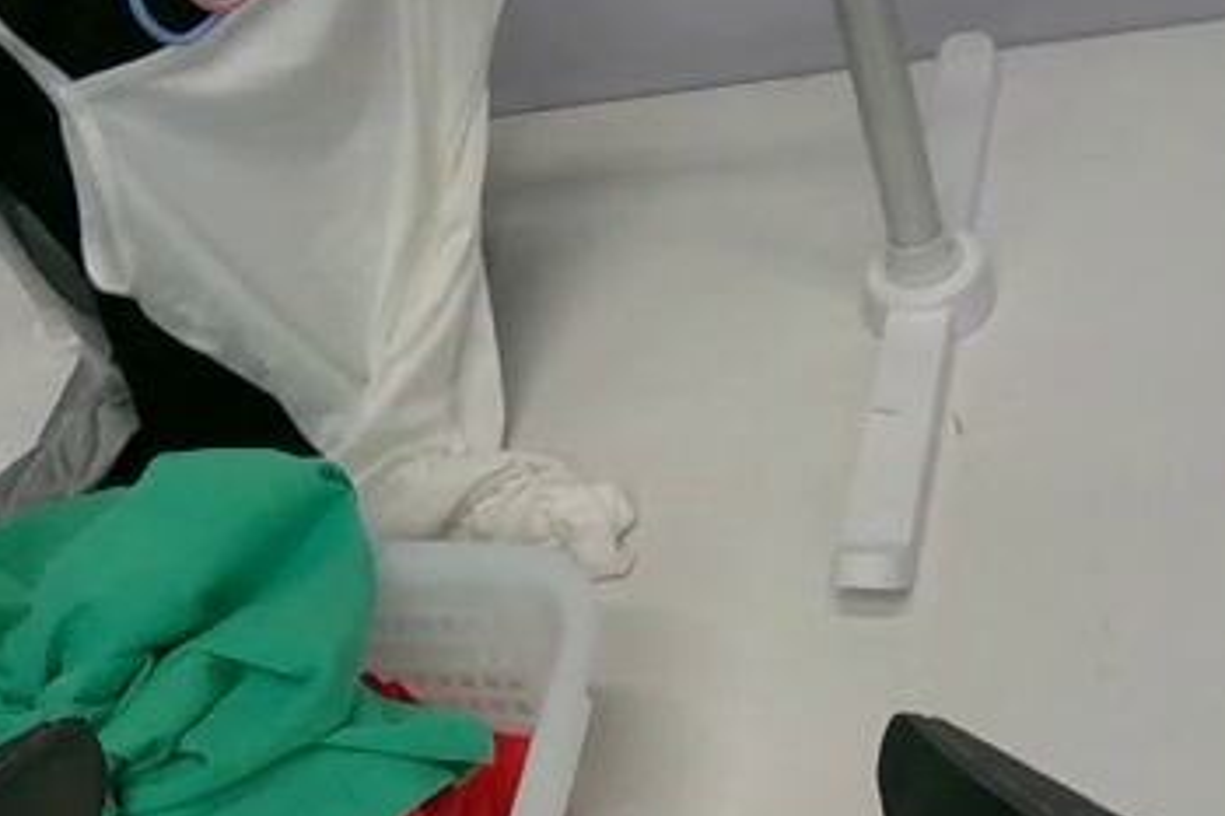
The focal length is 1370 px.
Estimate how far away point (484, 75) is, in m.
0.63
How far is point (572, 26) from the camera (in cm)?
85.3
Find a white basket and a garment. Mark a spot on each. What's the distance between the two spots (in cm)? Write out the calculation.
White basket: pixel (481, 625), depth ≈ 52.4 cm
Garment: pixel (278, 173), depth ≈ 62.0 cm
Gap in the image plane ≈ 22.3 cm
Depth gap = 62.0 - 52.4 = 9.6 cm
Straight-line distance = sqrt(gap in the image plane^2 + depth gap^2) = sqrt(22.3^2 + 9.6^2) = 24.3 cm
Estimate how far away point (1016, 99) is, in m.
0.73
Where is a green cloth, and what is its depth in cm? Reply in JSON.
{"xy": [187, 611], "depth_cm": 47.8}
